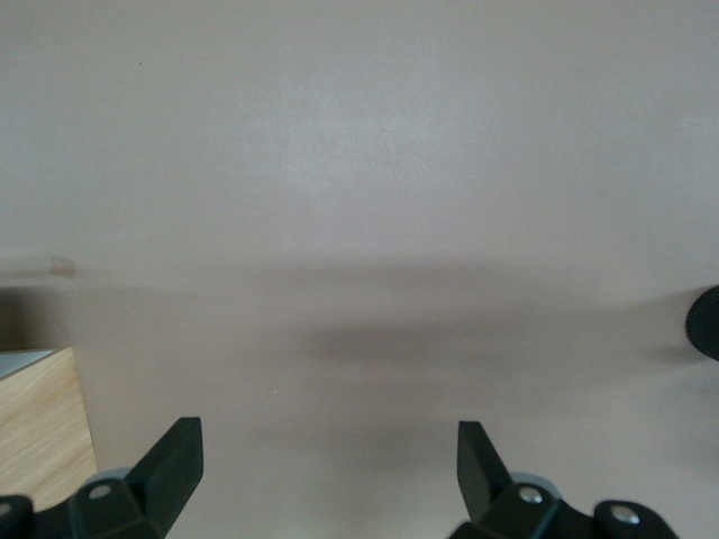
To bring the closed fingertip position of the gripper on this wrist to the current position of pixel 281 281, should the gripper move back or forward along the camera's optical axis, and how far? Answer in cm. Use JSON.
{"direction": "forward", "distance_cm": 36.3}

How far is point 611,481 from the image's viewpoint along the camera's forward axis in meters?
0.57

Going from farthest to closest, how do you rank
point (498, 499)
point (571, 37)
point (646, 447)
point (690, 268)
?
point (646, 447), point (690, 268), point (571, 37), point (498, 499)

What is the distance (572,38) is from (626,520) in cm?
52.0

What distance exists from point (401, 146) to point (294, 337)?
262mm

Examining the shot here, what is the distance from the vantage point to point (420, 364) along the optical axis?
1.784ft

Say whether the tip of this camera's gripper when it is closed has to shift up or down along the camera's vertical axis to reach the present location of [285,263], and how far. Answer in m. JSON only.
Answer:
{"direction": "up", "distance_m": 0.069}

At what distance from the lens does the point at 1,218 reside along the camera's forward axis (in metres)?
0.52

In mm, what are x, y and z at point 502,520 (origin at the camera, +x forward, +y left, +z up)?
(96, -31, -56)

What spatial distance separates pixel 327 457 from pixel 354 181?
35.7 cm

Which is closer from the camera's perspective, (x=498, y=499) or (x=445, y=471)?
(x=498, y=499)

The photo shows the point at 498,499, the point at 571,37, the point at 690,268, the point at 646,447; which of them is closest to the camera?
the point at 498,499

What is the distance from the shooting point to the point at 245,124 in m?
0.49

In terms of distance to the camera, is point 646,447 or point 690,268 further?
point 646,447

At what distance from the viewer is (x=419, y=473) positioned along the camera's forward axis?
1.875 ft

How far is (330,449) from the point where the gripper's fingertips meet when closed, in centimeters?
44.0

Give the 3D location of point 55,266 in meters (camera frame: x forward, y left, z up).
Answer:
(0.527, 0.375, 0.006)

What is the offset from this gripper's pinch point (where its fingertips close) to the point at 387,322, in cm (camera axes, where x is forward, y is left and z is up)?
(37.1, -4.1, -0.3)

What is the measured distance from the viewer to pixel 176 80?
48.7 centimetres

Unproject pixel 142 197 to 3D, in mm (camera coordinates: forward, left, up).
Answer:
(511, 260, 88)

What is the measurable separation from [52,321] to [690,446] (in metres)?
0.83

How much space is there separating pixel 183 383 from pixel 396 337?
27.7 centimetres

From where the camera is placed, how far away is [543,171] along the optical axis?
499mm

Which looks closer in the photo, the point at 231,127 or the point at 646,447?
the point at 231,127

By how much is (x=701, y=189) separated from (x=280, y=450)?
605mm

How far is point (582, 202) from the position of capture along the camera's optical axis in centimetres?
50.5

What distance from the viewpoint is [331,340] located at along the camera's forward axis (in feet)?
1.77
